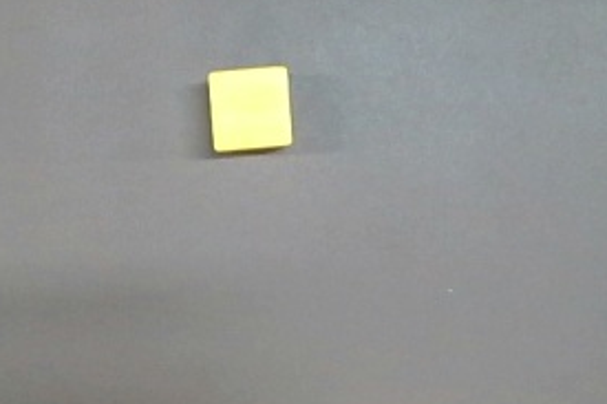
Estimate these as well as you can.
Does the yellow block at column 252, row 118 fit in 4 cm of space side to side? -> no
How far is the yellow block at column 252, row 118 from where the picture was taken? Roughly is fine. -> 54 cm
